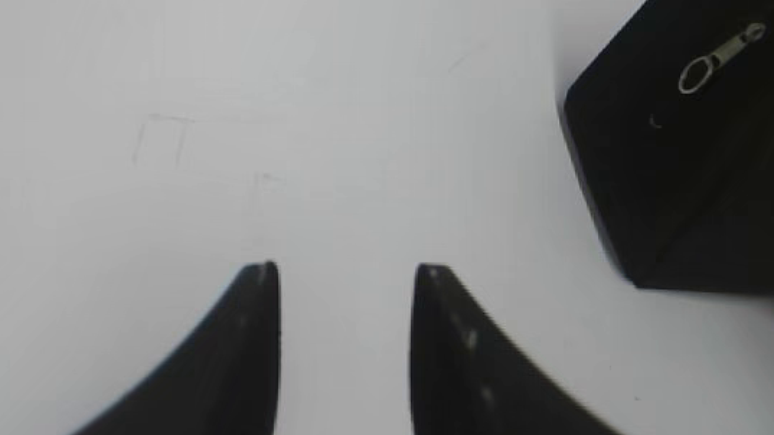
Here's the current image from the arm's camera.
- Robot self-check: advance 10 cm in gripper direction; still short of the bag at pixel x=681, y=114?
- yes
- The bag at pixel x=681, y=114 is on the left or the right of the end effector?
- right
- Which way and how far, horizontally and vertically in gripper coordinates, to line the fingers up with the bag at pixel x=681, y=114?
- right: 18.1 cm, down: 5.5 cm
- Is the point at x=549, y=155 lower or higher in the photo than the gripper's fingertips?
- higher
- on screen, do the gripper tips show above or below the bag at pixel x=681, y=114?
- below
